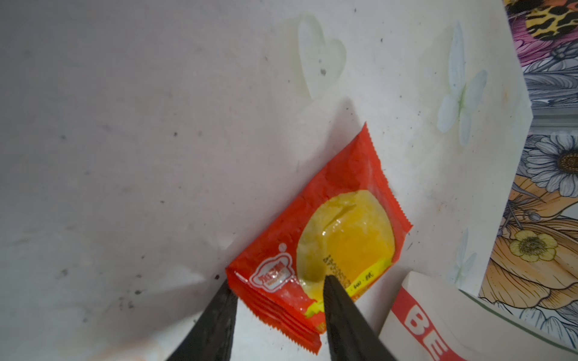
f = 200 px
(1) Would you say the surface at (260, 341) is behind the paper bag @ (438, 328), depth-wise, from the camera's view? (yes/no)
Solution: No
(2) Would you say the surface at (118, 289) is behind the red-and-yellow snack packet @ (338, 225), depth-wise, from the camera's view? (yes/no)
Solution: No
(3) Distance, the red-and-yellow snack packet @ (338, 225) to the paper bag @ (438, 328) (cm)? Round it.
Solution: 13
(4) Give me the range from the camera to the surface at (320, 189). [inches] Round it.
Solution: 4
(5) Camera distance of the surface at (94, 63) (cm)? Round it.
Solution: 6
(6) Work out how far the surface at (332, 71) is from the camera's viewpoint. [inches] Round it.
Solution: 4
